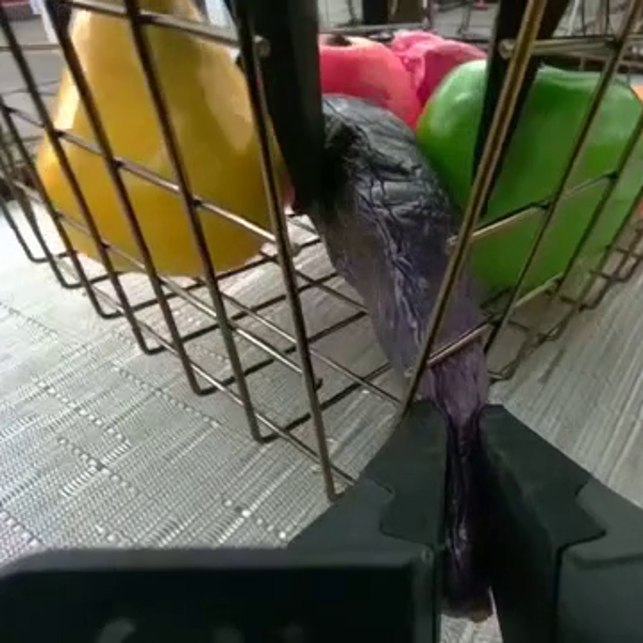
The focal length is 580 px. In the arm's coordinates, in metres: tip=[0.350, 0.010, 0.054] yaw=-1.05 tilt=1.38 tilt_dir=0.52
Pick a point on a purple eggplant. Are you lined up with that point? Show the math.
Purple eggplant: at (393, 213)
Where the gripper would land if it went straight down: (460, 427)
Offset right in the image ≈ -0.014 m
Offset up in the image ≈ 0.034 m
Image right, in the arm's axes = (cos(yaw), sin(yaw)) = (cos(-1.05), sin(-1.05)) = (0.498, -0.867)
Image up, in the arm's axes = (-sin(yaw), cos(yaw)) = (0.867, 0.498)
Move = offset right * image right + offset up * image up = -0.014 * (0.498, -0.867) + 0.034 * (0.867, 0.498) = (0.023, 0.029) m
New position = tip + move = (0.350, 0.010) + (0.023, 0.029) = (0.373, 0.039) m
Length of the move = sqrt(0.023^2 + 0.029^2) = 0.037 m
Lined up (within 0.02 m)? 0.037 >= 0.02, so no
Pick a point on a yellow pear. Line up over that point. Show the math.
Yellow pear: at (145, 152)
Where the gripper would land if it went straight down: (460, 427)
Offset right in the image ≈ -0.075 m
Offset up in the image ≈ 0.059 m
Image right, in the arm's axes = (cos(yaw), sin(yaw)) = (cos(-1.05), sin(-1.05)) = (0.498, -0.867)
Image up, in the arm's axes = (-sin(yaw), cos(yaw)) = (0.867, 0.498)
Move = offset right * image right + offset up * image up = -0.075 * (0.498, -0.867) + 0.059 * (0.867, 0.498) = (0.014, 0.094) m
New position = tip + move = (0.350, 0.010) + (0.014, 0.094) = (0.364, 0.104) m
Length of the move = sqrt(0.014^2 + 0.094^2) = 0.095 m
Lined up before the move (within 0.02 m)? 0.095 >= 0.02, so no
